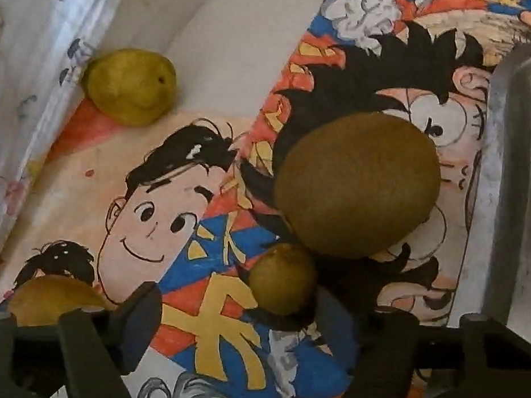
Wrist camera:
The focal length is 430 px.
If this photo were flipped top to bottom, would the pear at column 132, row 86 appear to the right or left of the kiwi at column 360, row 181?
left
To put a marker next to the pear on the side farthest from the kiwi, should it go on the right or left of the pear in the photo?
left
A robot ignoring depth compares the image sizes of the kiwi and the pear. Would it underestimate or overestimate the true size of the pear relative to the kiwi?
underestimate
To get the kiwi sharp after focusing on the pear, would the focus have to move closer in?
yes
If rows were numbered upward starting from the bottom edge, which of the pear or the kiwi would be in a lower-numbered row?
the kiwi
